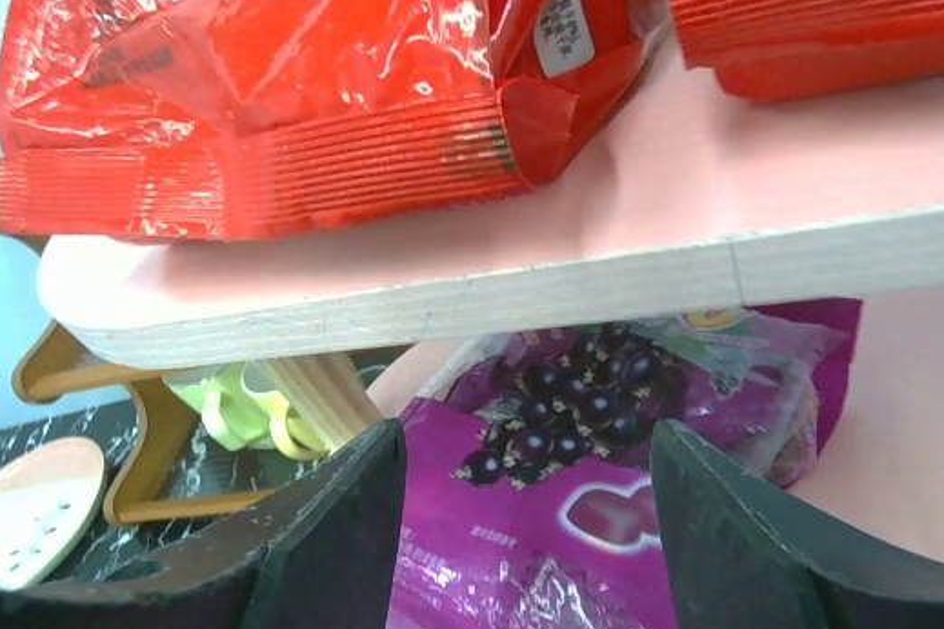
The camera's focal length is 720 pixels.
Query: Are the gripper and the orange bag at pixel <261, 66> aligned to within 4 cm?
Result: no
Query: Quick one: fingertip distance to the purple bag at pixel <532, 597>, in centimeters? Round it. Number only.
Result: 8
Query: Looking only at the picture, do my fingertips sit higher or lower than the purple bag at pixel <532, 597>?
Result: higher
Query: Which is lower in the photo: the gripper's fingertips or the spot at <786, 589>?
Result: the spot at <786, 589>
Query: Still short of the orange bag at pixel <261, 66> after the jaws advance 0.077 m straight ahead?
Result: no
